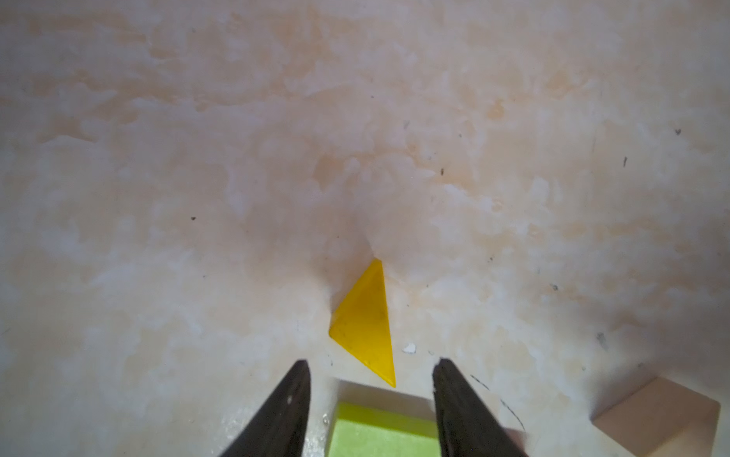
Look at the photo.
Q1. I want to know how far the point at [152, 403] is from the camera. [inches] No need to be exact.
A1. 6 in

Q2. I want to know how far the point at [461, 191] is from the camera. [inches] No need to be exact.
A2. 6 in

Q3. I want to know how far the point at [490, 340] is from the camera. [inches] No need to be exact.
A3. 6 in

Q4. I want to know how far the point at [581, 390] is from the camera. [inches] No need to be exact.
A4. 6 in

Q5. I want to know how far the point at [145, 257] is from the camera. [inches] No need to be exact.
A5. 6 in

